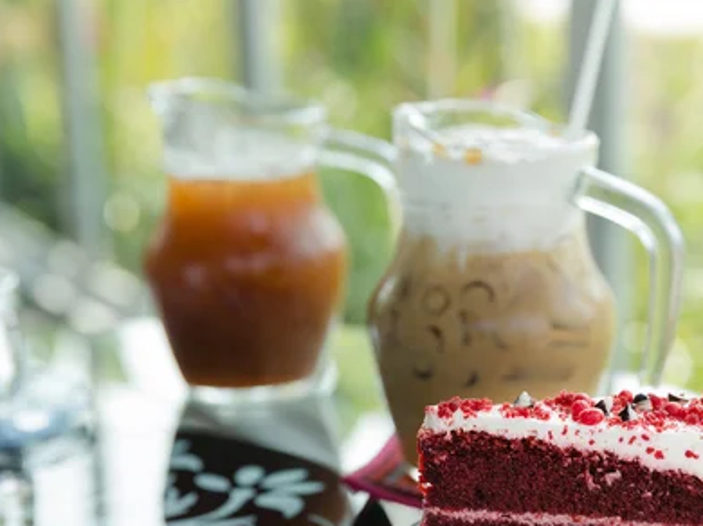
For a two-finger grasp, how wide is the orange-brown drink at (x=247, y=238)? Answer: 116 millimetres
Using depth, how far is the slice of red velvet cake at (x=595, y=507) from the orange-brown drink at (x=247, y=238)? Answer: 282 millimetres
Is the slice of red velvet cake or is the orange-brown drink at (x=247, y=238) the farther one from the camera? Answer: the orange-brown drink
